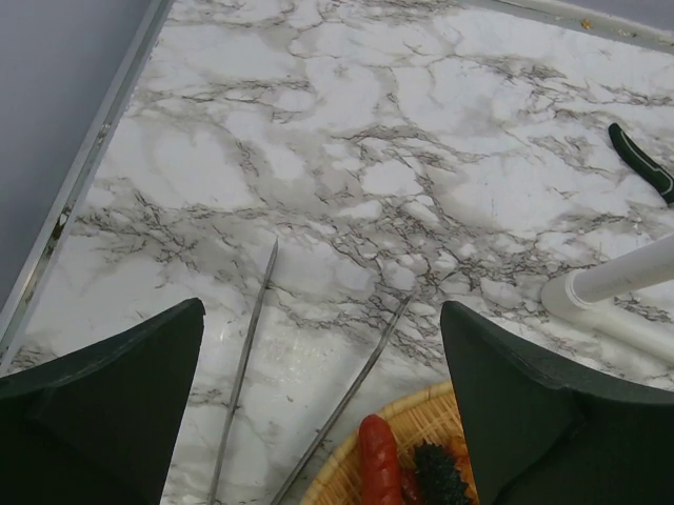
What's the lateral misalignment of the woven tray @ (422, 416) relative to the jaws?
2.8 inches to the right

Could you tell me how far to the left or right the food @ (380, 467) is from the fingers?
1.3 inches to the right

how far is the woven tray in front of gripper along the direction its pointing
1.1 inches

What distance separates the food @ (380, 467) from the camera?
10.9 inches

